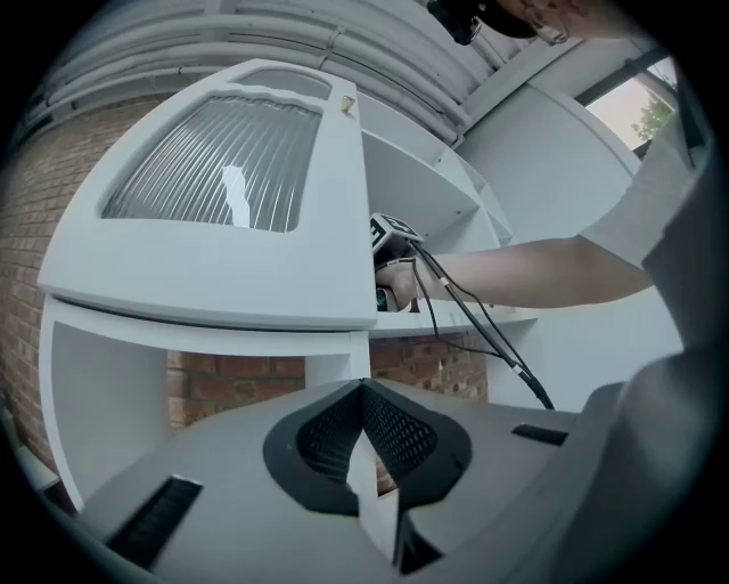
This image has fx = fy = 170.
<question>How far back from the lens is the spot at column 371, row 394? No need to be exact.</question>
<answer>about 9 centimetres</answer>
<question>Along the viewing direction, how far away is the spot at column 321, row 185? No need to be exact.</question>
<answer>about 13 centimetres</answer>
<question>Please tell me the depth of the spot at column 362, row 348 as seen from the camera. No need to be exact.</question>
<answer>about 13 centimetres</answer>
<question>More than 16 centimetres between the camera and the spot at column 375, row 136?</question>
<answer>yep</answer>
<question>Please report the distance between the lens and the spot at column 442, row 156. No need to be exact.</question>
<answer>about 53 centimetres</answer>
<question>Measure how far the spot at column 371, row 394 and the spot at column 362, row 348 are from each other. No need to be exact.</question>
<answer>about 4 centimetres</answer>
